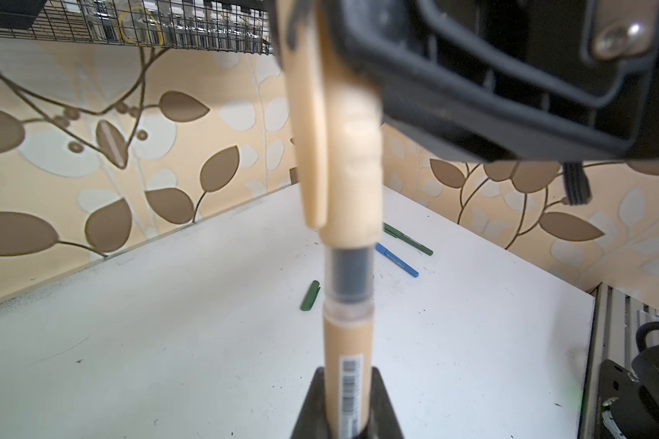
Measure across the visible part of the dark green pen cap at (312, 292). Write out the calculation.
Actual size: about 5.6 cm
Endpoints: (304, 311), (318, 281)
Apparent size = sqrt((318 - 304)^2 + (311 - 281)^2) = 33 px
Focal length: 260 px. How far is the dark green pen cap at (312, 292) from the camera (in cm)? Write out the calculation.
Distance from the camera = focal length * actual size / apparent size = 260 * 5.6 / 33 = 44.1 cm
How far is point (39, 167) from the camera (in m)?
0.383
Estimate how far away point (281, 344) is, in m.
0.388
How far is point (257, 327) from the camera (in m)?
0.406
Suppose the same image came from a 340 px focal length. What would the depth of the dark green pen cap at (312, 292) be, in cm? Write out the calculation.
Distance from the camera = focal length * actual size / apparent size = 340 * 5.6 / 33 = 57.7 cm
